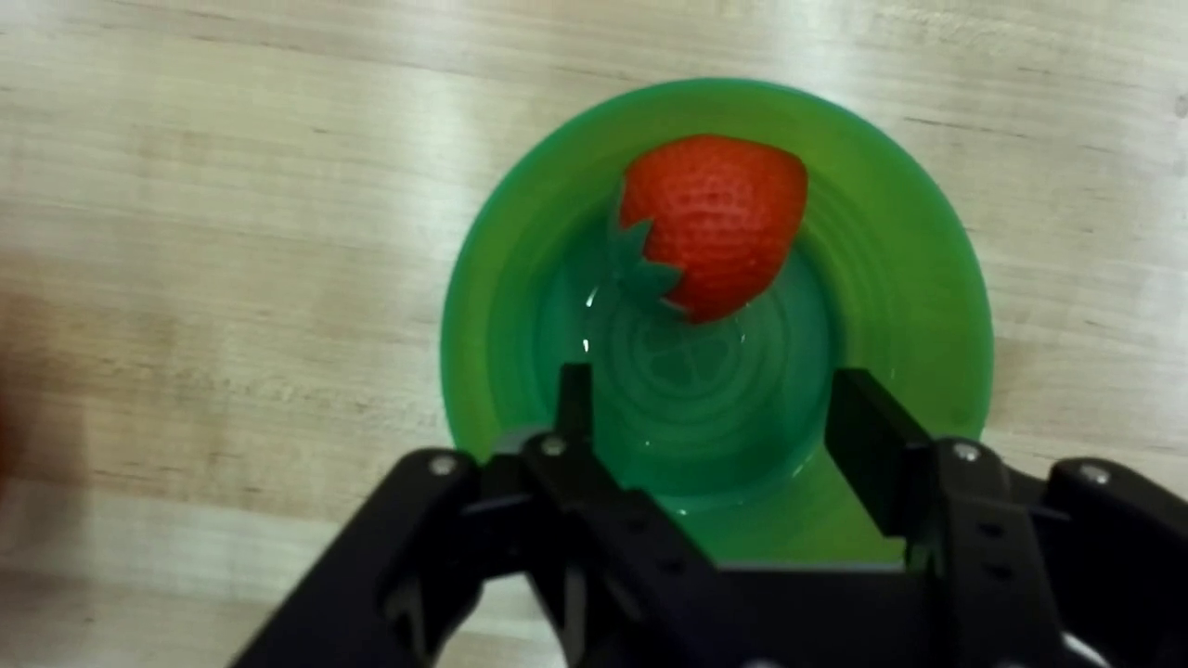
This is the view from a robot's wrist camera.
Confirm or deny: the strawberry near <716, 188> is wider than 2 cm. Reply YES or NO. YES
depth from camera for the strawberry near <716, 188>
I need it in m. about 0.146 m
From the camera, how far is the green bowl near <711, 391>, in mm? about 193 mm
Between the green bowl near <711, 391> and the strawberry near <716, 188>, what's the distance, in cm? about 6.7 cm
